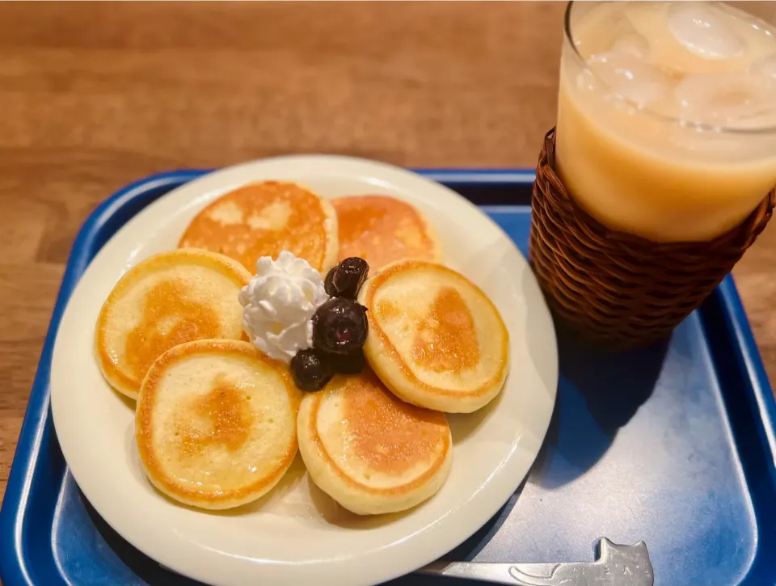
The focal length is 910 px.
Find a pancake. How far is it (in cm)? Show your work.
Position in the image: (216, 423)
Endpoints: (196, 506), (237, 341)
Size in pixels = sqrt((237 - 196)^2 + (506 - 341)^2) = 170 px
Physical size ≈ 5.9 cm
Depth = focal length * physical size / size in pixels = 910 * 5.9 / 170 = 31.6 cm
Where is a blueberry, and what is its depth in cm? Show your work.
Position in the image: (339, 326)
Endpoints: (317, 348), (361, 305)
Size in pixels = sqrt((361 - 317)^2 + (348 - 305)^2) = 62 px
Physical size ≈ 2.2 cm
Depth = focal length * physical size / size in pixels = 910 * 2.2 / 62 = 32.3 cm
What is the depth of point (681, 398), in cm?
36.3
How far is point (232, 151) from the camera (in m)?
0.467
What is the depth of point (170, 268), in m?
0.349
